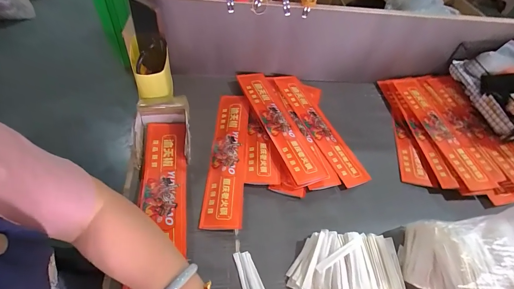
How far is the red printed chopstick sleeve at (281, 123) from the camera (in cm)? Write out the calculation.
Edge pixels: (248, 74), (313, 182)
Actual size: about 29.0 cm
Apparent size = sqrt((313 - 248)^2 + (182 - 74)^2) = 126 px
Focal length: about 280 px
Distance = focal length * actual size / apparent size = 280 * 29.0 / 126 = 64.4 cm
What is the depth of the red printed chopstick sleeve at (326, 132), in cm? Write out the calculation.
Edge pixels: (283, 76), (360, 184)
Actual size: about 31.9 cm
Apparent size = sqrt((360 - 283)^2 + (184 - 76)^2) = 133 px
Distance = focal length * actual size / apparent size = 280 * 31.9 / 133 = 67.2 cm
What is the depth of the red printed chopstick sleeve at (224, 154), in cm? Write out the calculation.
Edge pixels: (228, 95), (220, 230)
Actual size: about 28.6 cm
Apparent size = sqrt((228 - 220)^2 + (230 - 95)^2) = 135 px
Distance = focal length * actual size / apparent size = 280 * 28.6 / 135 = 59.3 cm
